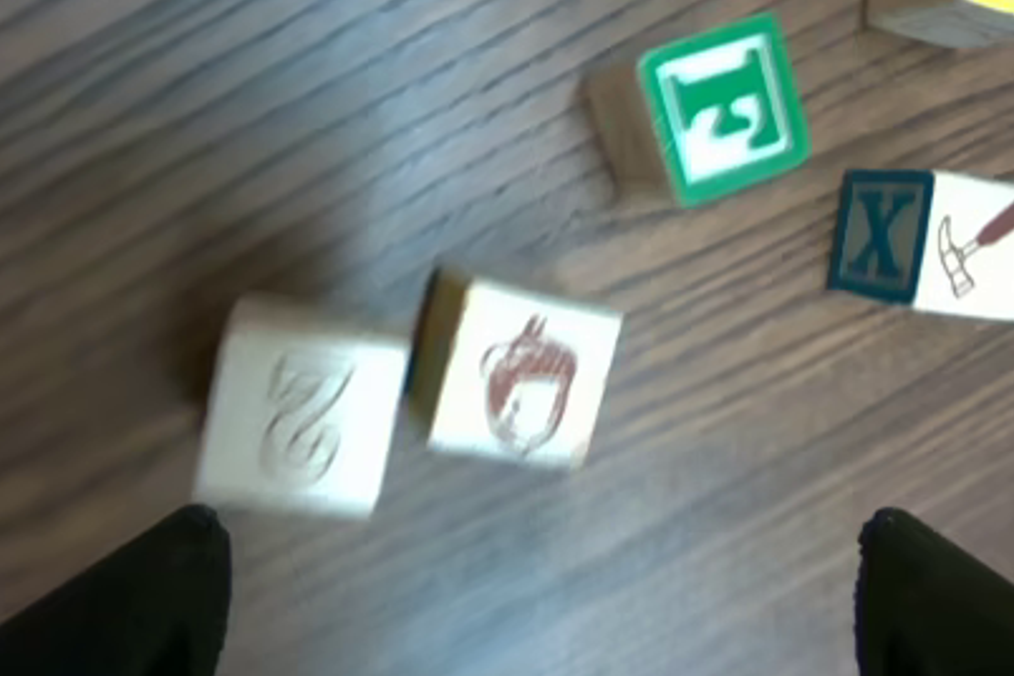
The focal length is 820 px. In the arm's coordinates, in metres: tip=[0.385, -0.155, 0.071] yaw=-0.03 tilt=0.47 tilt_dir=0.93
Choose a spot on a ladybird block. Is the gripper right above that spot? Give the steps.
Ladybird block: pixel (515, 346)
Where the gripper would land: (445, 431)
Offset right in the image ≈ 0.013 m
Offset up in the image ≈ 0.015 m
Image right, in the arm's axes = (cos(yaw), sin(yaw)) = (cos(-0.03), sin(-0.03)) = (1.000, -0.030)
Image up, in the arm's axes = (-sin(yaw), cos(yaw)) = (0.030, 1.000)
Move = offset right * image right + offset up * image up = 0.013 * (1.000, -0.030) + 0.015 * (0.030, 1.000) = (0.013, 0.015) m
Goal = tip + move = (0.385, -0.155) + (0.013, 0.015) = (0.398, -0.140) m
Length of the move = sqrt(0.013^2 + 0.015^2) = 0.01985 m
Lined up (within 0.02 m)? 0.01985 < 0.02, so yes
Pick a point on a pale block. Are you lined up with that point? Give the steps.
Pale block: pixel (308, 369)
Where the gripper would land: (445, 431)
Offset right in the image ≈ -0.022 m
Offset up in the image ≈ 0.012 m
Image right, in the arm's axes = (cos(yaw), sin(yaw)) = (cos(-0.03), sin(-0.03)) = (1.000, -0.030)
Image up, in the arm's axes = (-sin(yaw), cos(yaw)) = (0.030, 1.000)
Move = offset right * image right + offset up * image up = -0.022 * (1.000, -0.030) + 0.012 * (0.030, 1.000) = (-0.022, 0.013) m
Goal = tip + move = (0.385, -0.155) + (-0.022, 0.013) = (0.363, -0.142) m
Length of the move = sqrt((-0.022)^2 + 0.013^2) = 0.026 m
Lined up (within 0.02 m)? 0.026 >= 0.02, so no
